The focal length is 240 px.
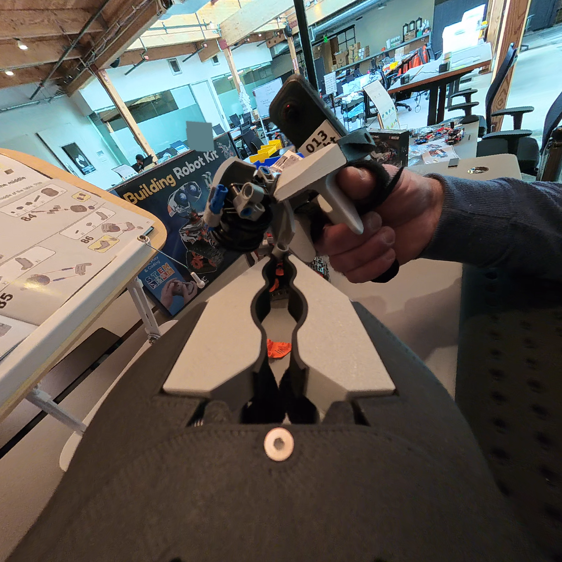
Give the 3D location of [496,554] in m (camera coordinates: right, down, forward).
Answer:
(0.034, 0.043, 0.037)

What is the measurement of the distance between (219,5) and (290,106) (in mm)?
7210

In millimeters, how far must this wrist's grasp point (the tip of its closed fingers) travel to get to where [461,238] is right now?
180

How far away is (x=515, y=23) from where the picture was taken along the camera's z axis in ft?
7.652

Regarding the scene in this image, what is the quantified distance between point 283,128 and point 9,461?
545 mm

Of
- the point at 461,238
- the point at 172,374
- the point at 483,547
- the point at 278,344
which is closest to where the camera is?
the point at 483,547

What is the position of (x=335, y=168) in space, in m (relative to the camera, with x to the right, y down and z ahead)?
(0.033, -0.067, 0.141)

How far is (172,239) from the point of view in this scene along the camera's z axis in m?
0.422

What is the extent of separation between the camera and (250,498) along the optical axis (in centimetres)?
4.2

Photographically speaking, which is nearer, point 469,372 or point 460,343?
point 469,372

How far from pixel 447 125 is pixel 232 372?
2818 mm

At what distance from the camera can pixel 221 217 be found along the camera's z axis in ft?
0.394

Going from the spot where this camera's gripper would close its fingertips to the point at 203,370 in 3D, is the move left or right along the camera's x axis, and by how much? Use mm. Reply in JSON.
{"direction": "left", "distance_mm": 23}

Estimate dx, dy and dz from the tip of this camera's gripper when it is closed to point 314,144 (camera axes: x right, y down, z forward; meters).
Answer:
(0.033, -0.122, 0.086)

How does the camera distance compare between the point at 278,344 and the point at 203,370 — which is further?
the point at 278,344

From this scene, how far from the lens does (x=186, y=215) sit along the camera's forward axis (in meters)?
0.436

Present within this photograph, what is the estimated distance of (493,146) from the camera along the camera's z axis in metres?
1.601

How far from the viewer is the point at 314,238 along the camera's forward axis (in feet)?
0.702

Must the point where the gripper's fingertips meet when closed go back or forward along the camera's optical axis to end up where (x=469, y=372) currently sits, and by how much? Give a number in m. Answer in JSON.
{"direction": "forward", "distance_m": 0.066}

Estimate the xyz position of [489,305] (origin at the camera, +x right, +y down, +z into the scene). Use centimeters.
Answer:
(22.5, 2.6, 25.4)

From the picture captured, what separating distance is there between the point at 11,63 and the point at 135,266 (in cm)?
662.8

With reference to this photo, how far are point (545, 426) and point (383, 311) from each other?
0.548 feet

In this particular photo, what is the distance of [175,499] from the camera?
42mm

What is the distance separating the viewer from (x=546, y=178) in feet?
1.392

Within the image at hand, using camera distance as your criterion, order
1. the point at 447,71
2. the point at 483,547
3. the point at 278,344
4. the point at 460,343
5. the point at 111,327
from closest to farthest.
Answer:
1. the point at 483,547
2. the point at 460,343
3. the point at 278,344
4. the point at 111,327
5. the point at 447,71

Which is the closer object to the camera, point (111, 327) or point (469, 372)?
point (469, 372)
